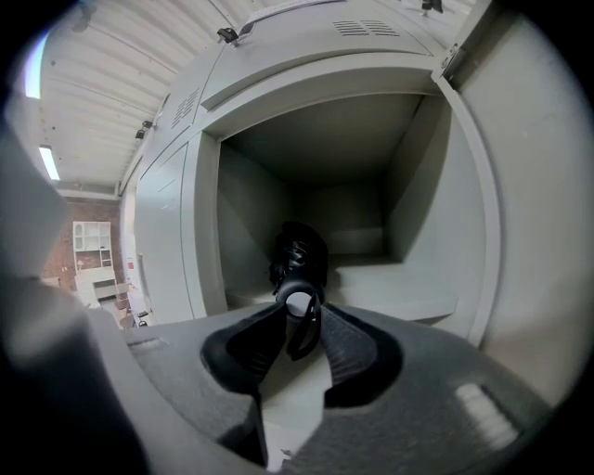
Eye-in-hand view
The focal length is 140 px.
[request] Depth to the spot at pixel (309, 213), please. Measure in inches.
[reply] About 19.1 in.
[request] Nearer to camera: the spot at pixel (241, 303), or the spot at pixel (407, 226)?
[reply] The spot at pixel (241, 303), it seems.
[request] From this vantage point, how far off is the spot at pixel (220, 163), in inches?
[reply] It's roughly 7.3 in from the lens.
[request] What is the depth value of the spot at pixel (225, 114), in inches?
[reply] Depth: 4.3 in.
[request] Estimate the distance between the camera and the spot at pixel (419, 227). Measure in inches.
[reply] Estimated at 7.4 in.
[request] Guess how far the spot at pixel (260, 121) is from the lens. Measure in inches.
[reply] Its depth is about 4.8 in.
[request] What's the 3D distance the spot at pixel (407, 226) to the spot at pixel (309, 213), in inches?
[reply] The distance is about 12.3 in.
